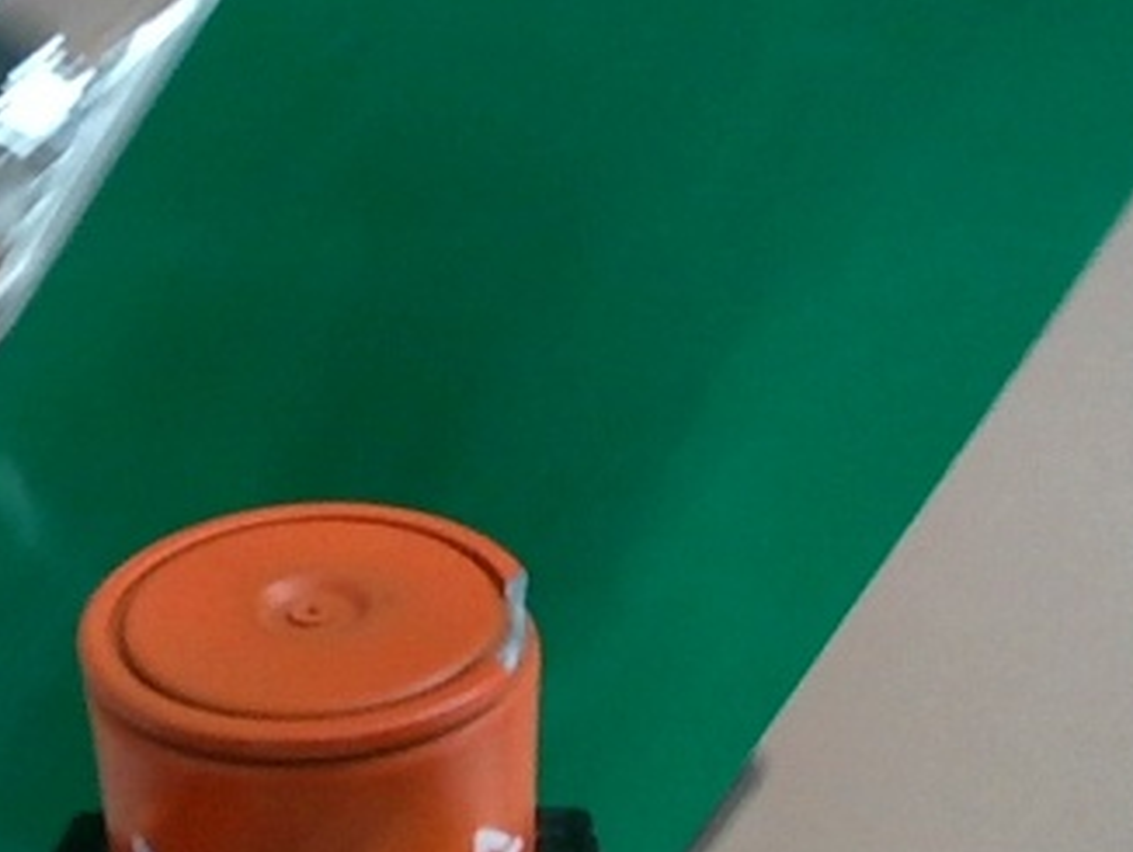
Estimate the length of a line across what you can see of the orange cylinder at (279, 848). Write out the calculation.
Real span: about 4.2 cm
Edge pixels: (112, 848), (533, 848)
Apparent span = 533 - 112 = 421 px
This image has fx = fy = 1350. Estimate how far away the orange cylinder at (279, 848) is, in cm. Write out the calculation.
Depth = focal length * real span / apparent span = 1350 * 4.2 / 421 = 13.5 cm
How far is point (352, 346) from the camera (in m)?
0.201
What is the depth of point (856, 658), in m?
0.331
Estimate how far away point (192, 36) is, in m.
0.183
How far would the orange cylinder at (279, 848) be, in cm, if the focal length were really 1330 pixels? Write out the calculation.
Depth = focal length * real span / apparent span = 1330 * 4.2 / 421 = 13.3 cm
